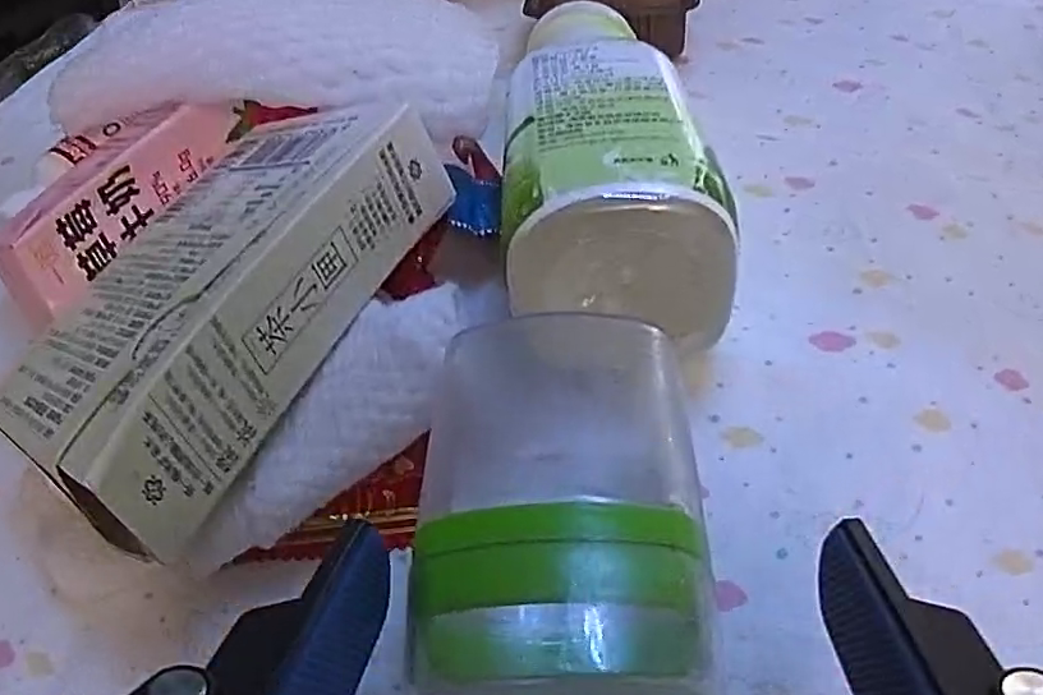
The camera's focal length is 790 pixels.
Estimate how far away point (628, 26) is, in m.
0.263
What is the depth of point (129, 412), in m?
0.116
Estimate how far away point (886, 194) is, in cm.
23.7
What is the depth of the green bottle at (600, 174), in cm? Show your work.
True span ≈ 4.7 cm
Endpoints: (503, 169), (726, 181)
Span in pixels = √((726 - 503)² + (181 - 169)²) = 223 px
Distance = focal length · true span / span in pixels = 790 · 4.7 / 223 = 16.7 cm
